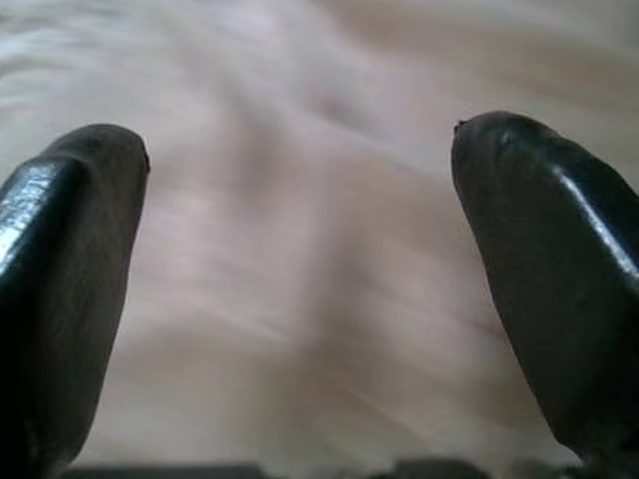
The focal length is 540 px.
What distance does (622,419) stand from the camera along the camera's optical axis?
0.063 meters

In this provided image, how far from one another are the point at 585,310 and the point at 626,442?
0.015m

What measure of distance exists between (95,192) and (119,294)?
0.020 meters

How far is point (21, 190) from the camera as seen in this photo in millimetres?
62

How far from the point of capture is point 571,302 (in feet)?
0.221

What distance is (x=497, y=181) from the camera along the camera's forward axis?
83 mm

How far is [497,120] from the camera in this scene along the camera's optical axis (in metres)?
0.088

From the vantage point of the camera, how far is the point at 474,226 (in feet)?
0.308

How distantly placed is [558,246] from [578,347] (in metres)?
0.012

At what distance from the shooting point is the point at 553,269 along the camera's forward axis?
7.0cm

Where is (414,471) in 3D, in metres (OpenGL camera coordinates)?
(0.008, -0.019, -0.046)

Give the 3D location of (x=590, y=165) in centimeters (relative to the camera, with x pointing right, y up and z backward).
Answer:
(3.4, 0.9, -7.0)

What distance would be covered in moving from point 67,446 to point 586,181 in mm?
71

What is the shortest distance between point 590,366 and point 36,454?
6.5 cm

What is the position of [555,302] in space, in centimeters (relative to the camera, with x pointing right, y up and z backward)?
(3.0, -0.8, -7.0)

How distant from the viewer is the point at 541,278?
0.073 meters

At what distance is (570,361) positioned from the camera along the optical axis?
6.9 cm
